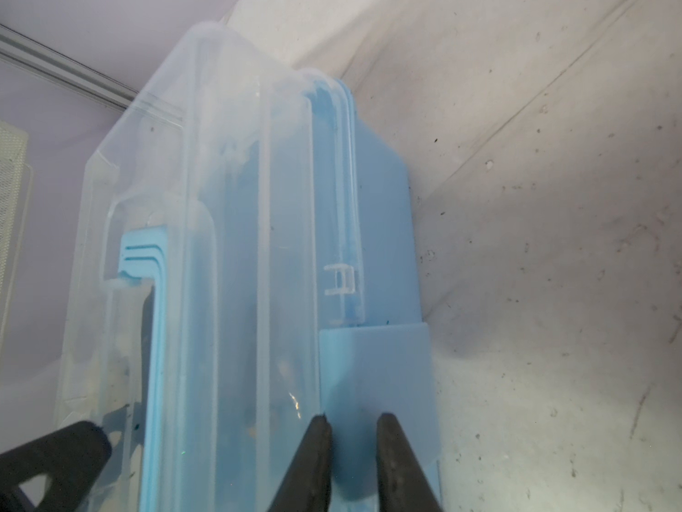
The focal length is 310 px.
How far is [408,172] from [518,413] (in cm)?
13.5

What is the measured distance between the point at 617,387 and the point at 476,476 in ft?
0.239

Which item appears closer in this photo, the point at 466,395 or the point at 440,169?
the point at 466,395

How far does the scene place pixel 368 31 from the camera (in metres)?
0.236

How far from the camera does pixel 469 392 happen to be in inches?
6.12

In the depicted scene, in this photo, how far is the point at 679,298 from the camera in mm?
113

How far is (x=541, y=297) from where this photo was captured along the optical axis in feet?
0.465

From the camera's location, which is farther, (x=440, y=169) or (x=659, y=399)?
(x=440, y=169)

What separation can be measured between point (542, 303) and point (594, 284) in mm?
21

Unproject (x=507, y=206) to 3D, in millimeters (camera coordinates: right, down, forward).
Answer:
(86, -24, 156)

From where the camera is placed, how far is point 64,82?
505 mm

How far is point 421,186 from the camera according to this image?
7.39 inches

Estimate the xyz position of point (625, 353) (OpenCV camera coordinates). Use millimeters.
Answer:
(115, 37, 121)

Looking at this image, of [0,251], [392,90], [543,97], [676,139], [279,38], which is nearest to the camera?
[676,139]

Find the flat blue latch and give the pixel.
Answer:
[372, 368]

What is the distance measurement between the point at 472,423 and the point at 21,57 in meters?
0.710

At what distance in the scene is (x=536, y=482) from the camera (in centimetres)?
13.3

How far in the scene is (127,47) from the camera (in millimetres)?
474
